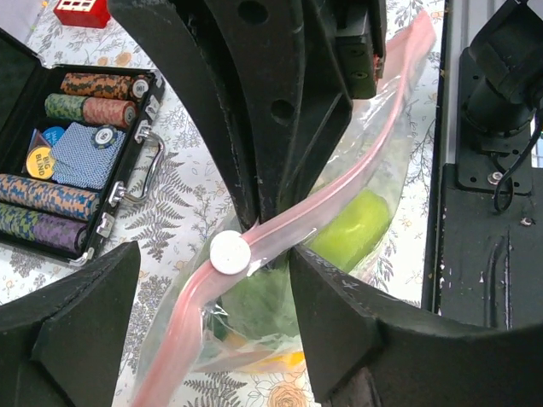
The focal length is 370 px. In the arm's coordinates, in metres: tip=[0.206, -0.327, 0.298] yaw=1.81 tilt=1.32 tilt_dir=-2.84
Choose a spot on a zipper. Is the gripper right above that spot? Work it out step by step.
Zipper: at (341, 190)
Going straight down, the gripper lands at: (212, 252)
Gap right in the image ≈ 0.053 m
Gap up in the image ≈ 0.021 m
Image right, in the arm's axes = (cos(yaw), sin(yaw)) = (cos(1.81), sin(1.81)) = (-0.237, 0.972)
Image up, in the arm's axes = (-sin(yaw), cos(yaw)) = (-0.972, -0.237)
Move = gap right * image right + gap up * image up = 0.053 * (-0.237, 0.972) + 0.021 * (-0.972, -0.237) = (-0.033, 0.047) m
New position = tip + move = (0.206, -0.327) + (-0.033, 0.047) = (0.173, -0.280) m
Length of the move = sqrt((-0.033)^2 + 0.047^2) = 0.057 m
Lined up (within 0.02 m)? 0.057 >= 0.02, so no
